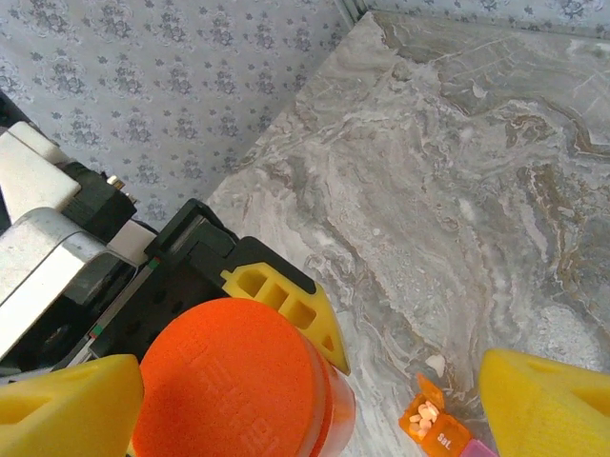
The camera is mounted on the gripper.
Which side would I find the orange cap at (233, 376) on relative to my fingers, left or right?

left

